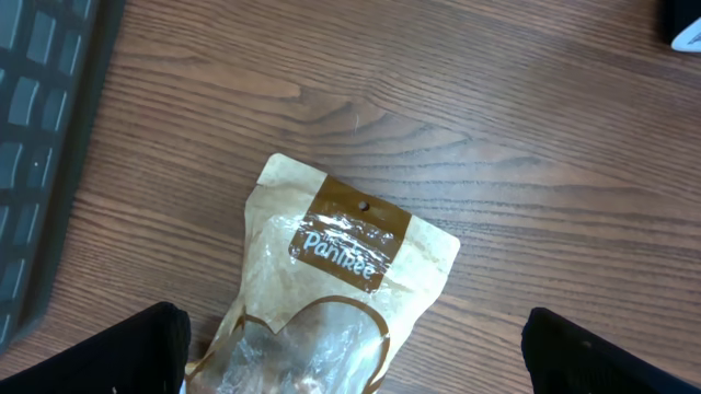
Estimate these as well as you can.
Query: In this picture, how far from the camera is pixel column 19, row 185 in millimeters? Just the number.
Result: 203
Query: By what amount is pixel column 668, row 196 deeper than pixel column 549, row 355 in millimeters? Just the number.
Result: 182
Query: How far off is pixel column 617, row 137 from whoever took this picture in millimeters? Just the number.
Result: 266
